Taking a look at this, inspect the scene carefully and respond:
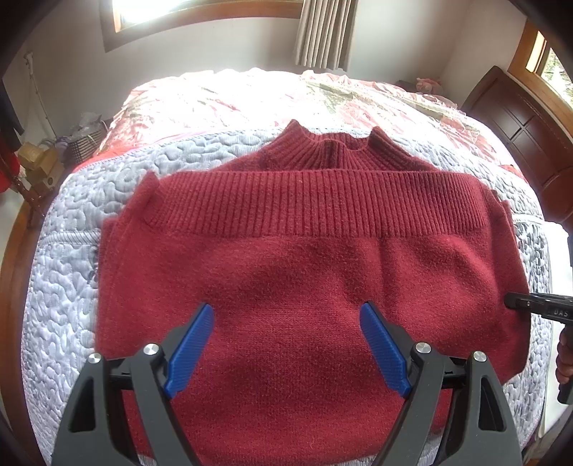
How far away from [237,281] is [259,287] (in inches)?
0.69

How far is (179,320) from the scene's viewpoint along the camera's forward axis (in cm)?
15.7

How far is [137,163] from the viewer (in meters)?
0.225

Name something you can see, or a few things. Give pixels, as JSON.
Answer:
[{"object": "bed", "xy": [72, 251]}]

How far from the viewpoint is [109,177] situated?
0.213 metres

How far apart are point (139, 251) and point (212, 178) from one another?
0.100m

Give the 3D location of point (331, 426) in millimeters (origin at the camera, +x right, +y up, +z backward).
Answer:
(38, -152, -132)

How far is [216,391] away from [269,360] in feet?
0.170

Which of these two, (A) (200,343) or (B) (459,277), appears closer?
(A) (200,343)

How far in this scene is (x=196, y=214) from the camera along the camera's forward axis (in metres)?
0.189

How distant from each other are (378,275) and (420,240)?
5.9 cm

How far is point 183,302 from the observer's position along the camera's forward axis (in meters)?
0.165

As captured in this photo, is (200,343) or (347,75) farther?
(347,75)

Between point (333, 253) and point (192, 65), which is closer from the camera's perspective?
point (333, 253)

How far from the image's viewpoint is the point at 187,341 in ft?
0.263

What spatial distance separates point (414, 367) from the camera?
0.063 m

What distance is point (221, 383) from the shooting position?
0.457ft

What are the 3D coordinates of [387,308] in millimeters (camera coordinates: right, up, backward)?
(84, -54, -162)
